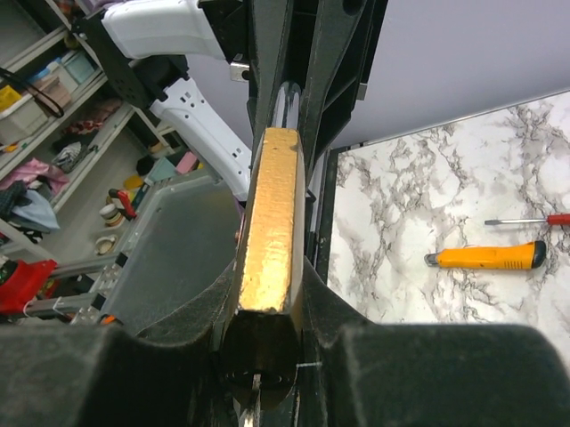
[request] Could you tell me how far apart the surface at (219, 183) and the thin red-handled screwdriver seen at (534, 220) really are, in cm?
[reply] 68.9
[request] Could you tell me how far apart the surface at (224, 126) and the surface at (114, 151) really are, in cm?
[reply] 271.1
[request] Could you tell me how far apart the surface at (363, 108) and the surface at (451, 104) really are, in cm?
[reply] 17.8
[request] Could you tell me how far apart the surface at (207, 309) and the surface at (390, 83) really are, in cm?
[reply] 71.5
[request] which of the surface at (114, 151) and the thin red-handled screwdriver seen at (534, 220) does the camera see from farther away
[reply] surface at (114, 151)
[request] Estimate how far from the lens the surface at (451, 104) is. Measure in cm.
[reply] 71.1
